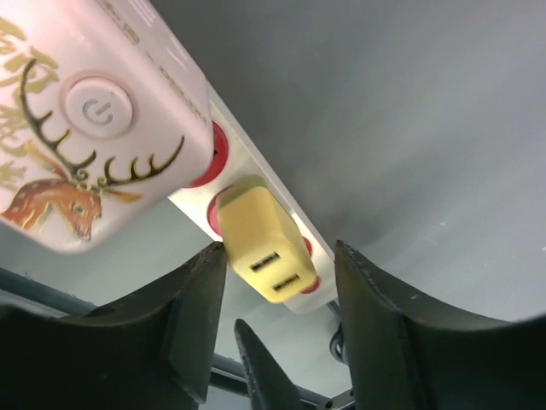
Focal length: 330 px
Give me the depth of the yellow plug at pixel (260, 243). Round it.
13cm.
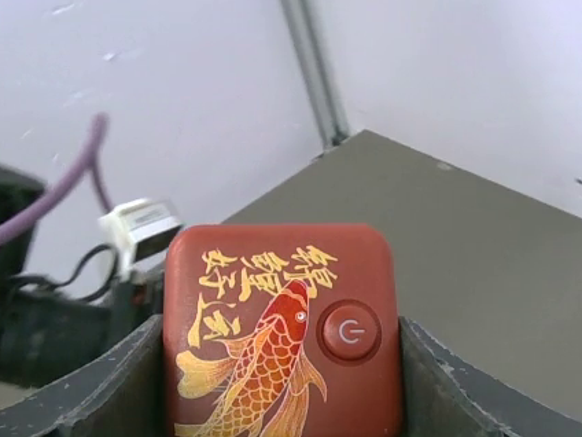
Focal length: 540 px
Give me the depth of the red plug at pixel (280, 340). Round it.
12cm.
